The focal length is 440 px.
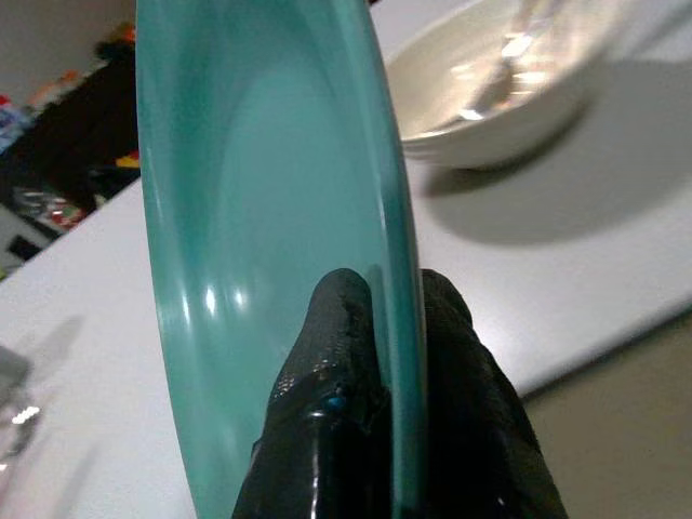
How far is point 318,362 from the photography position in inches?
2.53

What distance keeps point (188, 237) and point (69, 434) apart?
229 mm

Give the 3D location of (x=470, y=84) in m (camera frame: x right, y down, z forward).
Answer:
(0.085, -0.116, 0.297)

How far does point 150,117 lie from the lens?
0.611 ft

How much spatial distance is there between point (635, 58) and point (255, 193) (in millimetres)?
239

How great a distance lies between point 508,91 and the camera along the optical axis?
0.849 ft

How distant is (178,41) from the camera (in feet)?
0.520

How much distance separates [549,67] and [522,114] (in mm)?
69

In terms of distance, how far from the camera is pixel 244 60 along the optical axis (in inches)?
5.38

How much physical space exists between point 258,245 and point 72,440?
0.882 ft

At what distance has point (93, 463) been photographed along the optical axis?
289 millimetres

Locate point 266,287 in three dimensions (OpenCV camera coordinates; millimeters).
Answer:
(-30, 12, 165)

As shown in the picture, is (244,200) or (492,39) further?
(492,39)

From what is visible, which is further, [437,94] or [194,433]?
[437,94]

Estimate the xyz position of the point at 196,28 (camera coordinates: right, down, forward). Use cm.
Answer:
(-5.2, -7.8, 14.9)

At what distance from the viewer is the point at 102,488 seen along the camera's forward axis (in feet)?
0.874

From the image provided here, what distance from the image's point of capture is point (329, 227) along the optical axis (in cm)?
11.4

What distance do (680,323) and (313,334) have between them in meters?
0.159

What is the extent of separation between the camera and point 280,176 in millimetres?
136

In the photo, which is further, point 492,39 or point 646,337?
point 492,39

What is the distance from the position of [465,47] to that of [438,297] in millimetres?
272
